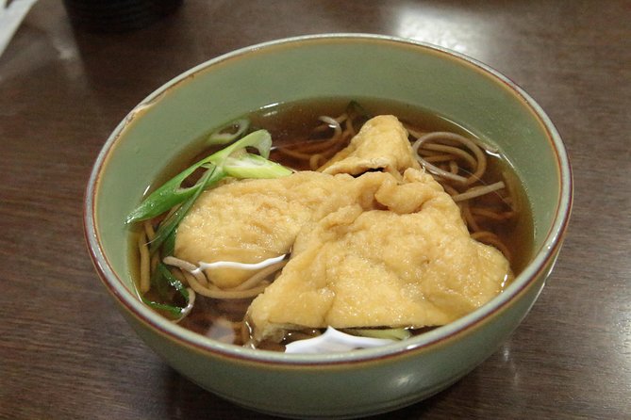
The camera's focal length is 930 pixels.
The actual distance between the sliced green onion @ (182, 194) and the bowl rim @ (347, 357) is close to 13 centimetres.
The estimated length of the bowl rim is 15 centimetres.
Of the two, the bowl rim and the sliced green onion @ (182, 194), the farther is the sliced green onion.
